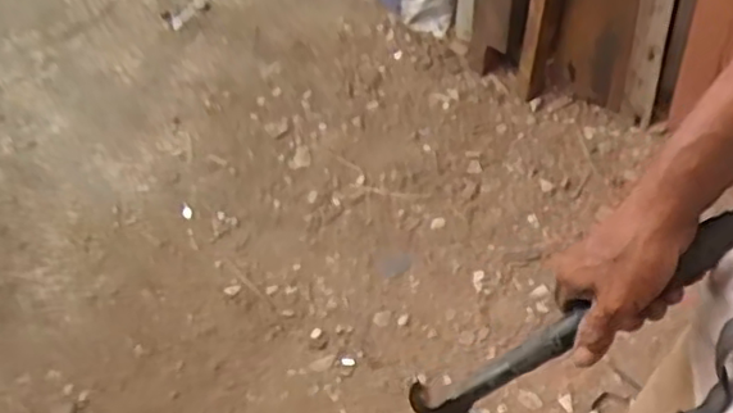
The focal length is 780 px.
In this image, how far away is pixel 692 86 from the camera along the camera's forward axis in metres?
1.388

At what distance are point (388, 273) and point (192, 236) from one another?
1.262ft

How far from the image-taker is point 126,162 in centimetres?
161.6

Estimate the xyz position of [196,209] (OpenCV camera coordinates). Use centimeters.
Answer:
(-32.7, 0.8, 155.4)

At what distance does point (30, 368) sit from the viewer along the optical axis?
1460 mm

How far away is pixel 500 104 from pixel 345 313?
1.714 ft

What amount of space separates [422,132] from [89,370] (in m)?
0.765

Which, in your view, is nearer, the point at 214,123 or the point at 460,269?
the point at 460,269

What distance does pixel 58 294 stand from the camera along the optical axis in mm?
1518

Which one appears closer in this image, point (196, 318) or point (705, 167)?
point (705, 167)

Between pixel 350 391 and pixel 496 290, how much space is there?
31.5 centimetres

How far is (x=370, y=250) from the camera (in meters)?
1.469

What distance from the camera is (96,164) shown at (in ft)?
5.354

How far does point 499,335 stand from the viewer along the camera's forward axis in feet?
4.360

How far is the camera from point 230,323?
1.435 m

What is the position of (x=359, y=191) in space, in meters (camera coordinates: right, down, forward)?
(-0.012, -0.028, 1.532)

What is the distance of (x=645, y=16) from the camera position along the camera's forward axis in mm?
1315

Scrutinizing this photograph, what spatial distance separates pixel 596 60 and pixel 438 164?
0.359 m

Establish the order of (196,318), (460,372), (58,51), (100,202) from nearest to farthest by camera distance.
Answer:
(460,372)
(196,318)
(100,202)
(58,51)

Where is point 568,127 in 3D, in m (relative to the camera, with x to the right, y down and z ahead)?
(0.394, -0.154, 1.502)

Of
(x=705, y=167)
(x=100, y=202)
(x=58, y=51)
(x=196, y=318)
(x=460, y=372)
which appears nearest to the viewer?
(x=705, y=167)

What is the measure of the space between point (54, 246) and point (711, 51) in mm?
1282

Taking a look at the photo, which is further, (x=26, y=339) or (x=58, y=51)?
(x=58, y=51)
